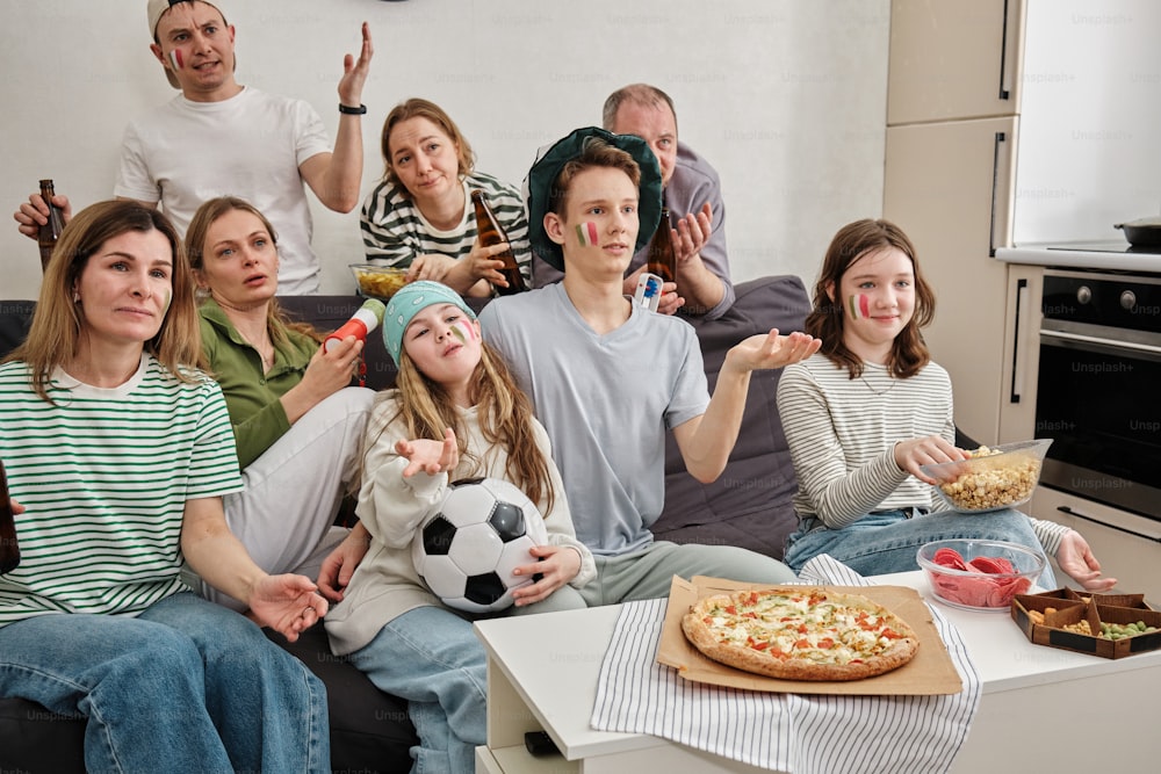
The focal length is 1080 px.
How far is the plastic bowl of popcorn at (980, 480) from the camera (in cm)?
185.5
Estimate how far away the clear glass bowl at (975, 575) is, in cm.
160.4
